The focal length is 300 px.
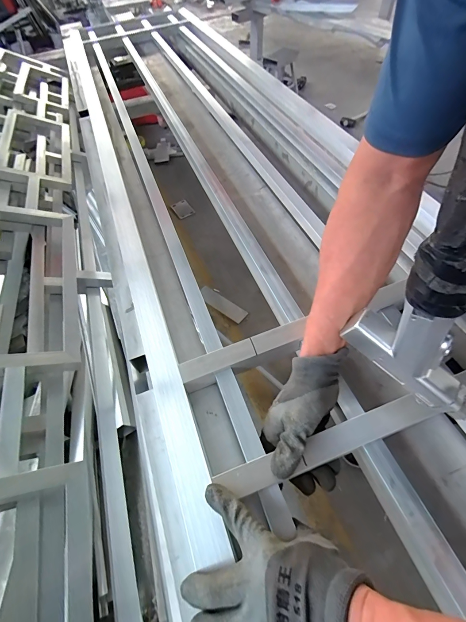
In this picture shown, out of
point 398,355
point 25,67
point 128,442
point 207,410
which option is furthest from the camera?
point 25,67

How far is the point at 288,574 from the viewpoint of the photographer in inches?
10.36

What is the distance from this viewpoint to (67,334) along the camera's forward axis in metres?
0.53

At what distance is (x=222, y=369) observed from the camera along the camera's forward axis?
43.3 cm

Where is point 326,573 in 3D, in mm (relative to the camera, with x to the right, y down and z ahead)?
(77, 217, 260)

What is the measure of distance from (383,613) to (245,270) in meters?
1.37

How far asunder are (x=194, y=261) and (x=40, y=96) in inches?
36.36

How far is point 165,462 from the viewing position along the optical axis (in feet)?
1.30

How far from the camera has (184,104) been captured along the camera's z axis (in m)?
0.98

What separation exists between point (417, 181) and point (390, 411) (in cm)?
26.7

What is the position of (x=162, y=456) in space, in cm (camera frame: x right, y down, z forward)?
(-9.3, 19.1, 40.0)

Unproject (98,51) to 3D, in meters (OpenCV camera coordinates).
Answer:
(-0.609, -1.180, 1.333)

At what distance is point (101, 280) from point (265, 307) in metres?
0.82

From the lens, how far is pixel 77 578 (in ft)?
1.19

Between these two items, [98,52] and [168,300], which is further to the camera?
[98,52]

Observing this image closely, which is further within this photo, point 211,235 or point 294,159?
point 211,235

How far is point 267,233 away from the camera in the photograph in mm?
623

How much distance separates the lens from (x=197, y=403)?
1.431ft

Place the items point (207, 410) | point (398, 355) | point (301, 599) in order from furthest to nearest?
point (207, 410)
point (398, 355)
point (301, 599)

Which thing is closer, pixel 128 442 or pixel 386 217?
pixel 386 217

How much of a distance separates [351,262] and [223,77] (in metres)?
1.03

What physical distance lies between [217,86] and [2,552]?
60.40 inches

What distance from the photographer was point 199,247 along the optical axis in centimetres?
160.3
